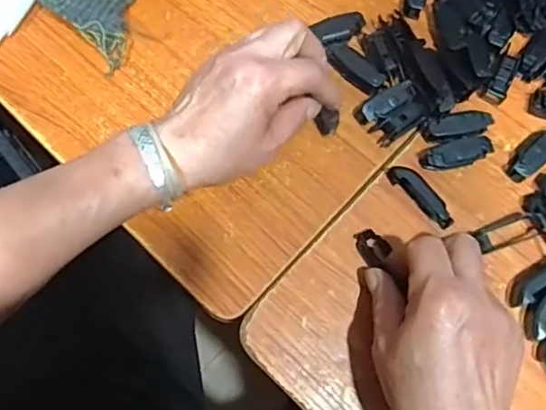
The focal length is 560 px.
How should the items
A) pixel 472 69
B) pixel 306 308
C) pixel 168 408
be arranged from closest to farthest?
pixel 306 308 → pixel 472 69 → pixel 168 408

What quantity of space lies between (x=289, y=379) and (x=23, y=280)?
0.18 meters

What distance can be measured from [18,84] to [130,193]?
6.36 inches

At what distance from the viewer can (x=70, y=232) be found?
336 mm

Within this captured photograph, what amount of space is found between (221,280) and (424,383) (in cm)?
15.0

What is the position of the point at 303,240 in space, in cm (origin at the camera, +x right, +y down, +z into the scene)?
(2.1, 2.4, 39.6)

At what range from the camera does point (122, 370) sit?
0.46m

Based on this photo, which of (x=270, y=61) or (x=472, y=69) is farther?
(x=472, y=69)

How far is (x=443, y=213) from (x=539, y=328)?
0.10 meters

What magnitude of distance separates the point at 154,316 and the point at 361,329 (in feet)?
0.60

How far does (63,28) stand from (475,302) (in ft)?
1.19

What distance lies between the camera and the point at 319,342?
0.38 m

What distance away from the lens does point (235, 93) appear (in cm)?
34.0

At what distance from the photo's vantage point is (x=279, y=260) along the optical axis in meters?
0.39

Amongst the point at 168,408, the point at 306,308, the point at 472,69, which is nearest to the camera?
the point at 306,308

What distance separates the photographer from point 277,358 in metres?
0.37

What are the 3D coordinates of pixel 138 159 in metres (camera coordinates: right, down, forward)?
(-0.084, -0.029, 0.346)

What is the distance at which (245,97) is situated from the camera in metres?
0.34

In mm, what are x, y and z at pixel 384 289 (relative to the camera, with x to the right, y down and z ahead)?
(70, 53, 361)

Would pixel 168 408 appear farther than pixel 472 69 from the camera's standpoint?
Yes

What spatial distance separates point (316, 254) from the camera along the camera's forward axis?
394 mm

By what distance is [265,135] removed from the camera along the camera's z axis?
1.186 ft
